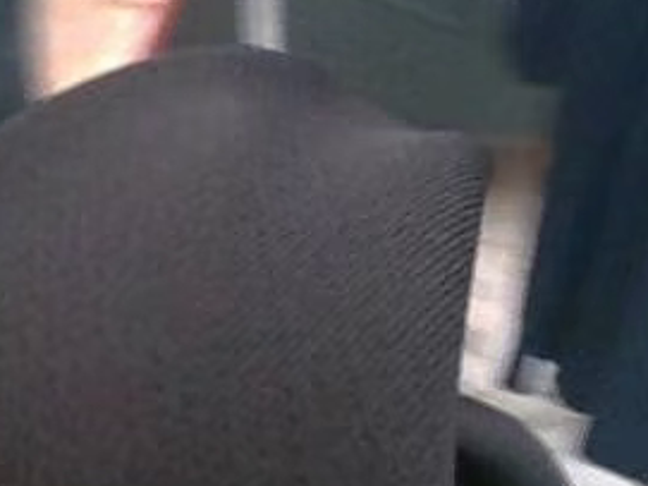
Question: Is the surface at (534,290) nearer to the point the photo was taken from than the surface at (414,288)?
Answer: no

Question: How far does the surface at (429,312) lie from the point of view of this shot (mm)? Roughly is fine. Spell it out.
Answer: sixty-seven millimetres

Question: Is the surface at (627,345) at less than 500 millimetres from the camera?
Answer: no

Question: How far apart are the surface at (429,312) and the surface at (627,345) in real space, point to point (mm)? Roughly is fine. Spell it out.
Answer: one thousand thirty-six millimetres

